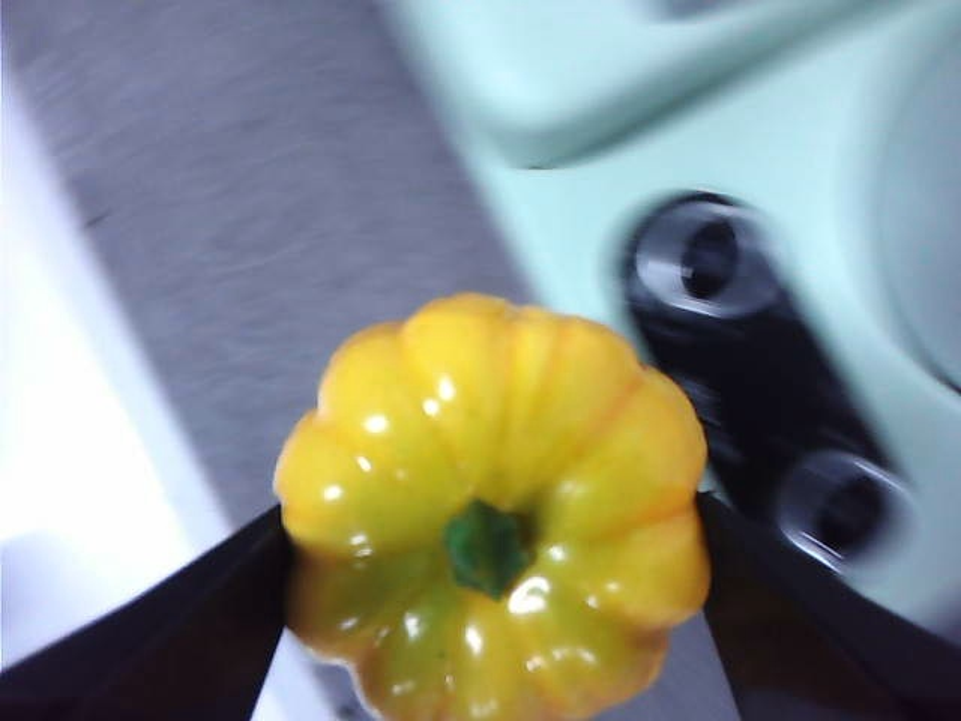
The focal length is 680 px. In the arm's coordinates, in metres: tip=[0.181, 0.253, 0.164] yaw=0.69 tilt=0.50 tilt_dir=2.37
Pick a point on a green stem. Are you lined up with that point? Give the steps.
Green stem: pixel (484, 549)
Where the gripper would land: (497, 521)
Gap right in the picture ≈ 0.000 m
Gap up in the picture ≈ 0.000 m
Picture right, in the arm's axes = (cos(yaw), sin(yaw)) = (cos(0.69), sin(0.69)) = (0.771, 0.637)
Picture up, in the arm's axes = (-sin(yaw), cos(yaw)) = (-0.637, 0.771)
Move = gap right × picture right + gap up × picture up = 0.000 × (0.771, 0.637) + 0.000 × (-0.637, 0.771) = (0.000, 0.000) m
New position = tip + move = (0.181, 0.253) + (0.000, 0.000) = (0.181, 0.253) m
Length of the move = √(0.000² + 0.000²) = 0.000 m
Lined up (within 0.02 m)? 0.000 < 0.02, so yes
